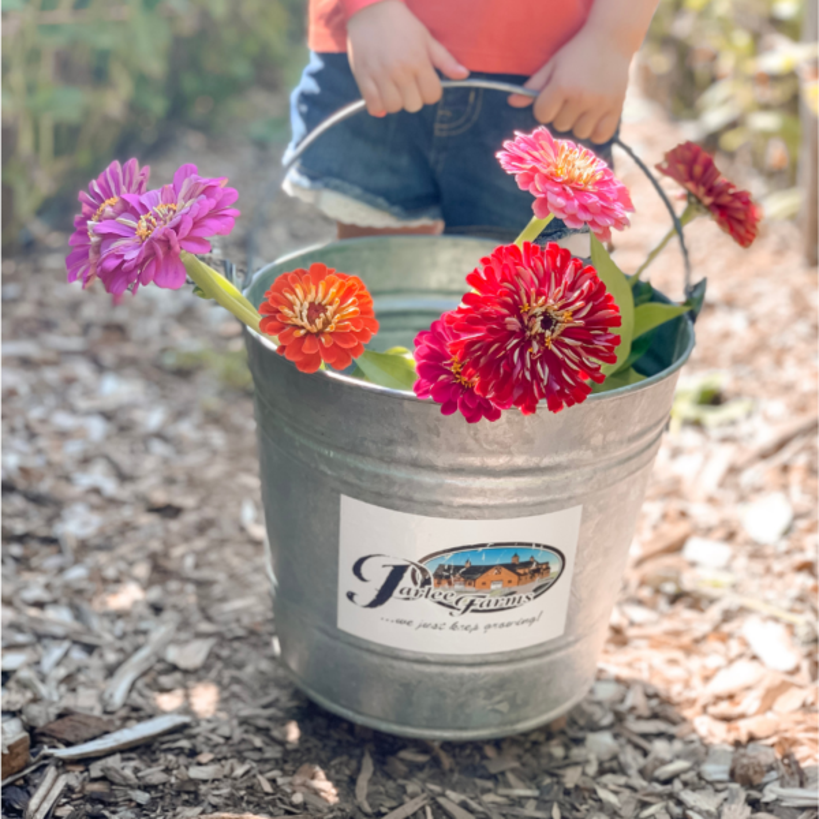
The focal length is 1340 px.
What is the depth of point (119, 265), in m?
0.787
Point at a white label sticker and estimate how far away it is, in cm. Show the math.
Location: (453, 578)
Endpoints: (339, 578), (571, 580)
Size in pixels = √((571 − 339)² + (580 − 578)²) = 232 px
Physical size ≈ 15.0 cm
Depth = focal length × physical size ÷ size in pixels = 1340 × 15.0 ÷ 232 = 86.6 cm
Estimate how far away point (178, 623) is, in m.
1.117
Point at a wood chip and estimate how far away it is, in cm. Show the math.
Location: (122, 737)
Endpoints: (47, 754), (190, 718)
Size in pixels = √((190 − 47)² + (754 − 718)²) = 147 px
Physical size ≈ 10.6 cm
Depth = focal length × physical size ÷ size in pixels = 1340 × 10.6 ÷ 147 = 96.6 cm
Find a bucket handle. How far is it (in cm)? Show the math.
Location: (487, 86)
Endpoints: (315, 127), (659, 184)
Size in pixels = √((659 − 315)² + (184 − 127)²) = 349 px
Physical size ≈ 23.2 cm
Depth = focal length × physical size ÷ size in pixels = 1340 × 23.2 ÷ 349 = 89.1 cm
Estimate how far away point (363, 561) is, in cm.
86.8
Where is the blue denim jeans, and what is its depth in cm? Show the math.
Location: (417, 154)
Endpoints: (291, 119), (610, 160)
Size in pixels = √((610 − 291)² + (160 − 119)²) = 322 px
Physical size ≈ 24.5 cm
Depth = focal length × physical size ÷ size in pixels = 1340 × 24.5 ÷ 322 = 102.0 cm
